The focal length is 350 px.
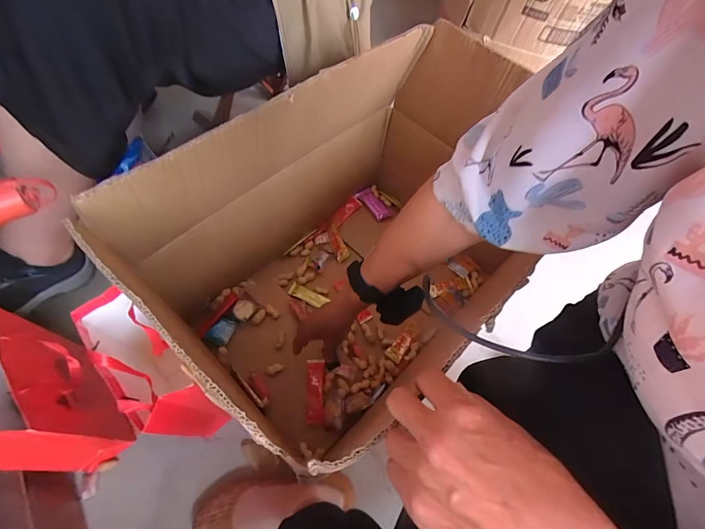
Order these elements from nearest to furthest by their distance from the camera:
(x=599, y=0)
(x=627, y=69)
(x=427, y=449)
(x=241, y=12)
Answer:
1. (x=627, y=69)
2. (x=427, y=449)
3. (x=241, y=12)
4. (x=599, y=0)

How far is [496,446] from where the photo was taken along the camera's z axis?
0.623ft

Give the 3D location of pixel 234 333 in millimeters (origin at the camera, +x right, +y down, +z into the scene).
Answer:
(-224, 130, 670)

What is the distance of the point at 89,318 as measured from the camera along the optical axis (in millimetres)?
476

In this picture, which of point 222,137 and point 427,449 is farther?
point 222,137

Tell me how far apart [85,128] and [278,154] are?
0.821 ft

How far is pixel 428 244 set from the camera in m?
0.39

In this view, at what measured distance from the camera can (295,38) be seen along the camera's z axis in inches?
21.70

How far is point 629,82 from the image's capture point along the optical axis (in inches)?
6.67

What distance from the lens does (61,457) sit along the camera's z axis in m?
0.47

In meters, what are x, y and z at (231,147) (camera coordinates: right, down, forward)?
(-0.148, -0.142, 0.431)

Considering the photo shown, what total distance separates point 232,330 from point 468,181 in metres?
0.54

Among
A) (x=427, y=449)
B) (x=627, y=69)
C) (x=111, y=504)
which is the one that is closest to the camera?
(x=627, y=69)

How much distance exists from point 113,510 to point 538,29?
116.4 centimetres

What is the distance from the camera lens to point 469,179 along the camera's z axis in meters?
0.28

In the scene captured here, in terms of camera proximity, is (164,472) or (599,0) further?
(599,0)

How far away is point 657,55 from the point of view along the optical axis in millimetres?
158

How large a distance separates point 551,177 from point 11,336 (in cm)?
60.0

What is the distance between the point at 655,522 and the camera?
0.24 m

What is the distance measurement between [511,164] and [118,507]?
725 mm

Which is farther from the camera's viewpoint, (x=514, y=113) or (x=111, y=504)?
(x=111, y=504)

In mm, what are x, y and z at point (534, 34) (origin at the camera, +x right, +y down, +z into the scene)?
(380, -479, 738)

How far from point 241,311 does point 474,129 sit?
1.758ft
